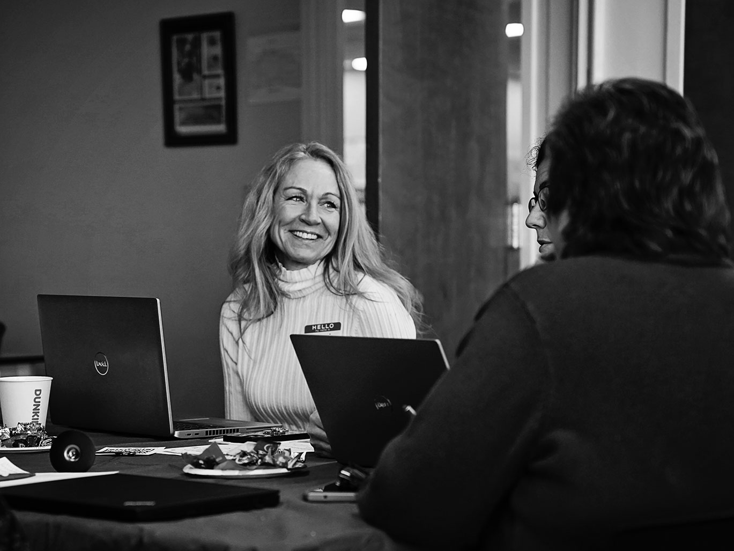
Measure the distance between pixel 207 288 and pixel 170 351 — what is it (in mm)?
359

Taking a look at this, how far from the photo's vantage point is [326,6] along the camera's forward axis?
4307 mm

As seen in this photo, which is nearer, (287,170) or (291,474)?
(291,474)

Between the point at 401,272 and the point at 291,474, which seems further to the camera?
the point at 401,272

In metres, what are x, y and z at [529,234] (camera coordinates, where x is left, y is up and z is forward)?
(-0.61, 0.15, 4.12)

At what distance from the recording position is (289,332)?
9.37 ft

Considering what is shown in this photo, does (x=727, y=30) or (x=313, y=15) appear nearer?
(x=727, y=30)

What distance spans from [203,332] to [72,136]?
120 centimetres

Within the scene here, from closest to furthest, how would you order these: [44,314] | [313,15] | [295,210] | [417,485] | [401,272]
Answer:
1. [417,485]
2. [44,314]
3. [295,210]
4. [401,272]
5. [313,15]

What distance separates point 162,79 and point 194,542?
3783 millimetres

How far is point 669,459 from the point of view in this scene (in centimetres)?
125

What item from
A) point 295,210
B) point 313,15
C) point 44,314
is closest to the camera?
point 44,314

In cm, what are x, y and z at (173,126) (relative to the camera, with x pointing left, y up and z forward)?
(86, 66, 483)

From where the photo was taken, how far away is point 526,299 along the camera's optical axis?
1283 millimetres

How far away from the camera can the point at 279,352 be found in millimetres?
2825

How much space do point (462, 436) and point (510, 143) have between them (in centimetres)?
326

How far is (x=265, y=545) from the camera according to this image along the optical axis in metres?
1.28

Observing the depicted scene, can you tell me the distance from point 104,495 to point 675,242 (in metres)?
0.83

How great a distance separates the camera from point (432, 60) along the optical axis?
357 cm

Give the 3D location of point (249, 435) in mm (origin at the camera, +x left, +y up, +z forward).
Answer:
(242, -330, 2238)

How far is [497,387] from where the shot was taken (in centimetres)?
125

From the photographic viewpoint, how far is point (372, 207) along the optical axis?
3.34 metres

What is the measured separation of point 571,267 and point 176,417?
11.7 ft
